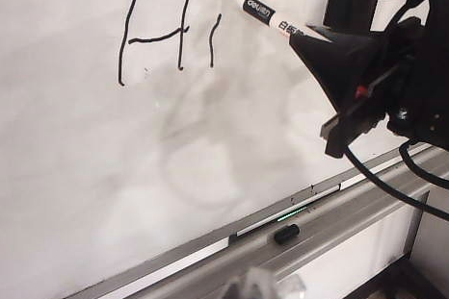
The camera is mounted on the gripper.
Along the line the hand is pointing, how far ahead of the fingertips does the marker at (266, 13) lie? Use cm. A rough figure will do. 27
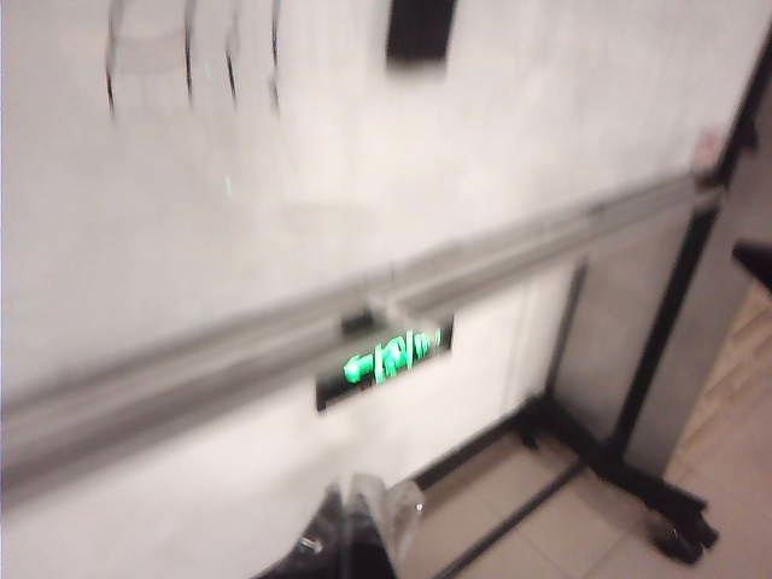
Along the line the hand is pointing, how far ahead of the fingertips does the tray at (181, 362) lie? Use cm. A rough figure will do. 32
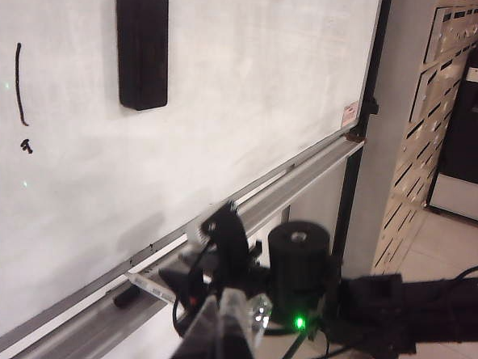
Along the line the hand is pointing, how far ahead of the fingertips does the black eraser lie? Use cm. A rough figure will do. 34
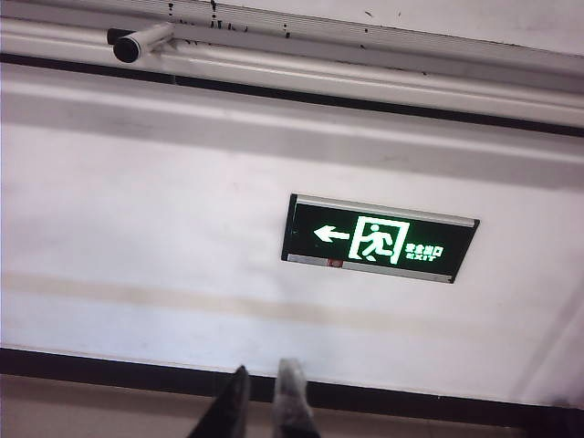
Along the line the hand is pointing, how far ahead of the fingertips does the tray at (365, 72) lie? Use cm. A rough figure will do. 32
